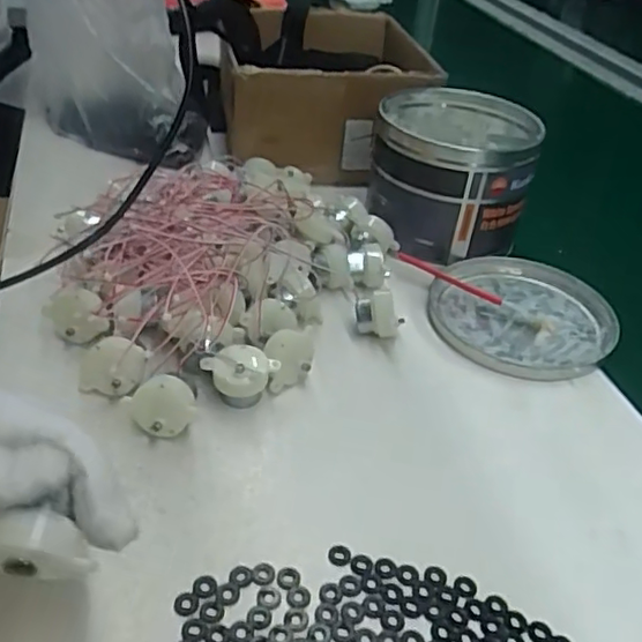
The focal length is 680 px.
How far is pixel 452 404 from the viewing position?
0.42 metres

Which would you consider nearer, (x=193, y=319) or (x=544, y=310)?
(x=193, y=319)

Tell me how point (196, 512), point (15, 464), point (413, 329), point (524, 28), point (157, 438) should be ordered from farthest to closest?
point (524, 28), point (413, 329), point (157, 438), point (196, 512), point (15, 464)

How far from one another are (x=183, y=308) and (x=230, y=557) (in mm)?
153

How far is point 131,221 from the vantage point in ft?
1.43

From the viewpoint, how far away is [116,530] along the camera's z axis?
0.798 ft

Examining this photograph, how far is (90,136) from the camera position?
2.105 feet

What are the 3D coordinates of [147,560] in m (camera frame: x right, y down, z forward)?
(-0.080, 0.110, 0.313)

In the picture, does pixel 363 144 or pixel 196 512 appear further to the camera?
pixel 363 144

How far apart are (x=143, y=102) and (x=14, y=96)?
0.16 meters

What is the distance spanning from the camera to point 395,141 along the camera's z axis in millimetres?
498

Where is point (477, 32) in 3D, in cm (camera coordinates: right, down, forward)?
(29.9, -55.0, 130.0)

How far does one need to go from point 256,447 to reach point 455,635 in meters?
0.14

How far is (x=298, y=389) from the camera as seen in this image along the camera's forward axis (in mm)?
412

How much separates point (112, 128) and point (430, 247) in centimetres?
34.0

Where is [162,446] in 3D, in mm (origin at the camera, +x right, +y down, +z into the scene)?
(-86, 68, 369)

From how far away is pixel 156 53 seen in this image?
63.0 cm

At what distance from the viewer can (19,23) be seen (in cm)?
133.7

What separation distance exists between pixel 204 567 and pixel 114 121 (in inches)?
18.79

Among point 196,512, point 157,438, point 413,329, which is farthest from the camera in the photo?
point 413,329

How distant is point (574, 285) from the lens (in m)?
0.52

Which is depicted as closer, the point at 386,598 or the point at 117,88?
the point at 386,598

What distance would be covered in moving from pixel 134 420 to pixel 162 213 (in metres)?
0.14
